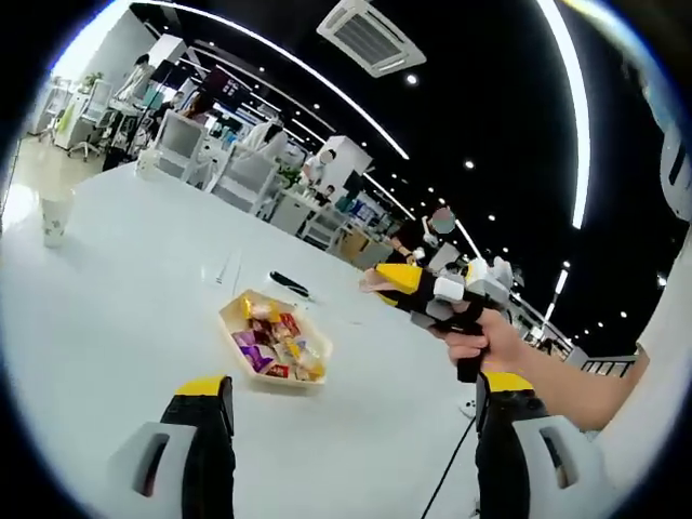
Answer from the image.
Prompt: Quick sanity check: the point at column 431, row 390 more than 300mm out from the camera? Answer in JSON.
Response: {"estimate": true}

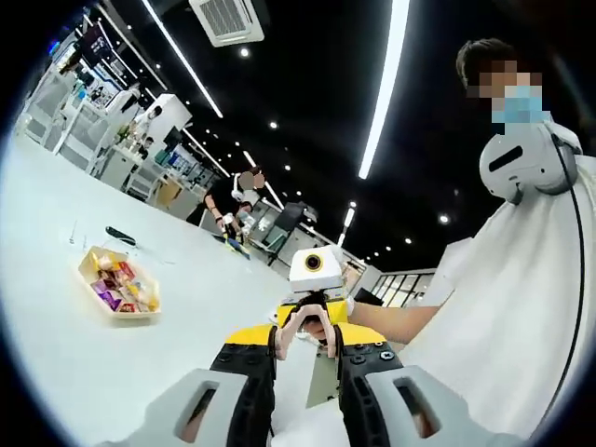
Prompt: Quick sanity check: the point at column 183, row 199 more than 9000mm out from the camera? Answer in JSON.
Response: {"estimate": false}

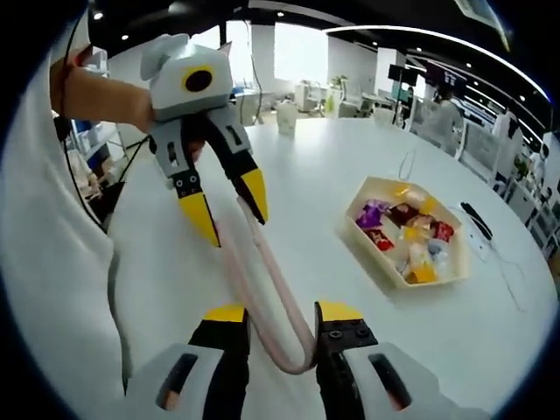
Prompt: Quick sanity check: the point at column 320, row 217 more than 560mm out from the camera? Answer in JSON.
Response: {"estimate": false}

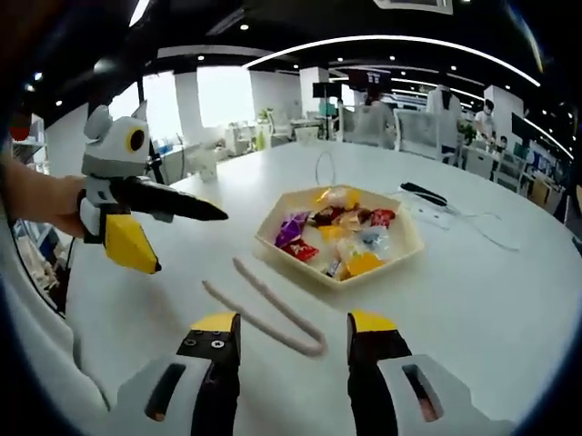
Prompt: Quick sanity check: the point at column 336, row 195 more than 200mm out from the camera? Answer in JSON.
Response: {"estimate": true}

